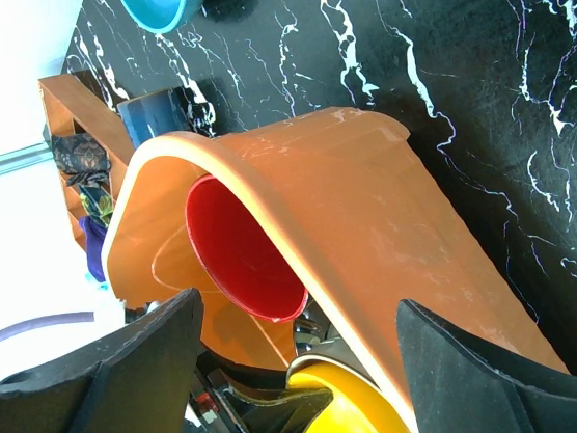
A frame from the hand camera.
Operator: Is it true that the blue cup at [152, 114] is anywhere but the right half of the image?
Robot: yes
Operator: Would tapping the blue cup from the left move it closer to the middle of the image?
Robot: yes
